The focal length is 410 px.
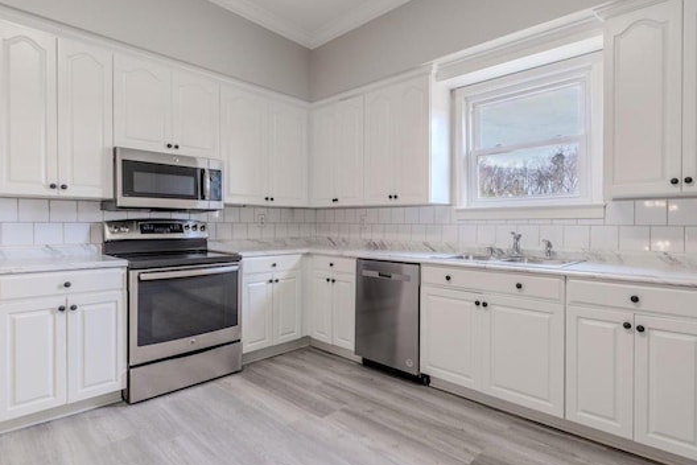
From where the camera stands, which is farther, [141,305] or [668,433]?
[141,305]

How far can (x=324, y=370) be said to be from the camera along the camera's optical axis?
10.4 feet

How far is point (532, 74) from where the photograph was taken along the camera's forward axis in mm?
2935

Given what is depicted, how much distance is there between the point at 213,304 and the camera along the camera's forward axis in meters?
2.98

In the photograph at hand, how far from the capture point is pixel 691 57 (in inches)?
78.9

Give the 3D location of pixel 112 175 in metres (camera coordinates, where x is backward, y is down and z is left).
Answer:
(-2.82, -0.39, 1.60)

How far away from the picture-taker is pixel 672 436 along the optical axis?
1817mm

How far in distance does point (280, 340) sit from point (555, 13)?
3090 millimetres

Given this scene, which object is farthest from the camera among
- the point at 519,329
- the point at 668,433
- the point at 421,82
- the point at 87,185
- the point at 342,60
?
the point at 342,60

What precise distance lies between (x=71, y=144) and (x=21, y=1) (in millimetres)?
824

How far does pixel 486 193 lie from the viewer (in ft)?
10.8

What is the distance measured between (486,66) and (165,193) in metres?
2.49

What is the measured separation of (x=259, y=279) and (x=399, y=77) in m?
2.03

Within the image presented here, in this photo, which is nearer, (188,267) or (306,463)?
(306,463)

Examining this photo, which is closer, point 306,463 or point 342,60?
point 306,463

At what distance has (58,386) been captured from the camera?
7.62ft

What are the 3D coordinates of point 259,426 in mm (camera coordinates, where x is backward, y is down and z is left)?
(-2278, 1101, 504)

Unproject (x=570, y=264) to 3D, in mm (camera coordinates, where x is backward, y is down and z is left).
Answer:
(-2364, 194, -1320)

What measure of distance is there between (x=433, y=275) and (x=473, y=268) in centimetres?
31

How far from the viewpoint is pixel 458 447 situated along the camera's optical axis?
205 cm

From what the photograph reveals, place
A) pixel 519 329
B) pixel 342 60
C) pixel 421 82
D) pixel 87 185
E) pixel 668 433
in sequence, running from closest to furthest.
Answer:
1. pixel 668 433
2. pixel 519 329
3. pixel 87 185
4. pixel 421 82
5. pixel 342 60

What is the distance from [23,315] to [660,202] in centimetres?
361

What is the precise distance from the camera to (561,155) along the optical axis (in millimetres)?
2879
